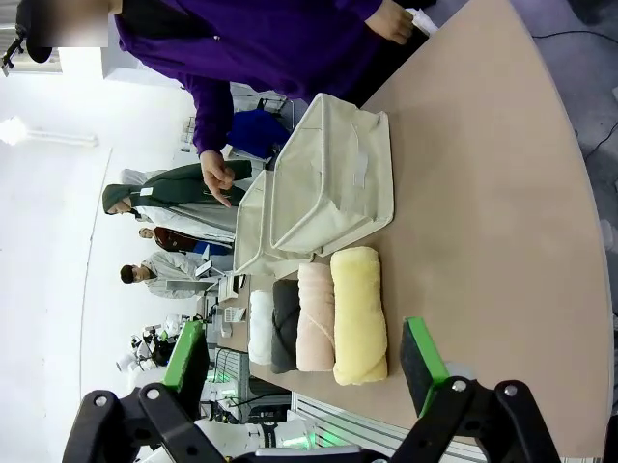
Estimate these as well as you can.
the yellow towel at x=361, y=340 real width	2.9 inches
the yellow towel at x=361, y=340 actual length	8.3 inches
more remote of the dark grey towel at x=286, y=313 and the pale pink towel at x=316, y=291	The dark grey towel
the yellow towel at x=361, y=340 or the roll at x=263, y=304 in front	The yellow towel
